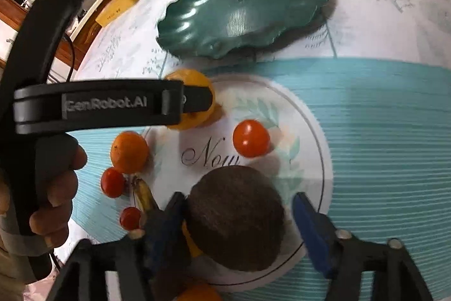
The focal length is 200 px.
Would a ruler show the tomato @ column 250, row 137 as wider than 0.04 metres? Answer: no
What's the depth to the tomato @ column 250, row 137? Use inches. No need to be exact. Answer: about 5 inches
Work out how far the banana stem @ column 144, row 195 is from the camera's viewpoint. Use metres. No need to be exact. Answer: about 0.11 metres
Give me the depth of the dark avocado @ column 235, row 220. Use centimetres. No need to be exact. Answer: about 9 centimetres
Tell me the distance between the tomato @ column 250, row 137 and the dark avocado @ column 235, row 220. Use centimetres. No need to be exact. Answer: about 6 centimetres
